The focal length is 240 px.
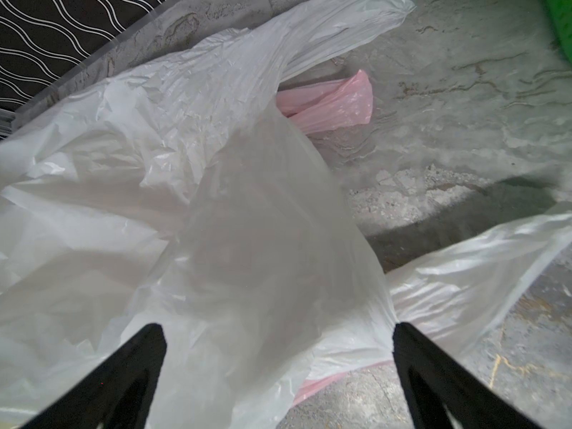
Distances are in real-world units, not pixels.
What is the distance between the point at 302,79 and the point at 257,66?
73 mm

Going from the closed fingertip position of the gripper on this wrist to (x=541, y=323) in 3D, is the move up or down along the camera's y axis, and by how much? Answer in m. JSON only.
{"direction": "down", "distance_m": 0.025}

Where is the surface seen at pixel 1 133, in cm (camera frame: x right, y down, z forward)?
(-54.7, -14.5, 44.2)

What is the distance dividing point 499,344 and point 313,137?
0.210 meters

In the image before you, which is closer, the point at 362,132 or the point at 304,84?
the point at 362,132

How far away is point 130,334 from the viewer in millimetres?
138

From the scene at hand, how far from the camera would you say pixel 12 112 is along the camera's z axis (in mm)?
443

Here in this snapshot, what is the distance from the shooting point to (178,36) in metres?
0.291

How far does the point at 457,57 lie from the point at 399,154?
0.272 feet

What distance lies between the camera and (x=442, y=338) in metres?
0.159

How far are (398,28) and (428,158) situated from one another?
4.39 inches

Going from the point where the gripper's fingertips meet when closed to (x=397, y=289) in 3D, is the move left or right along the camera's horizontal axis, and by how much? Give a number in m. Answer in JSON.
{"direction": "right", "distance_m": 0.079}

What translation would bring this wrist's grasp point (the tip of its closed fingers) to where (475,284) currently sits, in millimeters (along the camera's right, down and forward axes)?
(124, -4, 62)

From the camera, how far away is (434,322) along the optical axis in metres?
0.161

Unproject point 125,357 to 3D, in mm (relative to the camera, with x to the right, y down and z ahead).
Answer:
(-51, 42, 77)

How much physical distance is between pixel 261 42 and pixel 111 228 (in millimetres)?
177

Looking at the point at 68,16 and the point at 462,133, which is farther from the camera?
the point at 68,16

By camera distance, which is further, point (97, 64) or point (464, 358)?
point (97, 64)

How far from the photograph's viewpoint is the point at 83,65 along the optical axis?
0.376m

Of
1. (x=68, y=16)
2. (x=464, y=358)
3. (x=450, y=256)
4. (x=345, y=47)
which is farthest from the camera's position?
(x=68, y=16)

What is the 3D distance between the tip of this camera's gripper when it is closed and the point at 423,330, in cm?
11.4

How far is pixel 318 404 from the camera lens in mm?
227

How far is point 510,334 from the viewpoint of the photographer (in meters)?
0.181

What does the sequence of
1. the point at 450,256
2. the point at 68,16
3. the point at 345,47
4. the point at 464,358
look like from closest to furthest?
the point at 450,256, the point at 464,358, the point at 345,47, the point at 68,16

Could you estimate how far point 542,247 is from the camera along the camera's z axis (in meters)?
0.147

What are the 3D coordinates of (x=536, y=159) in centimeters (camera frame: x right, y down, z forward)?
(18.1, -3.8, 17.6)

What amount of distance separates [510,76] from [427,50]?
62 mm
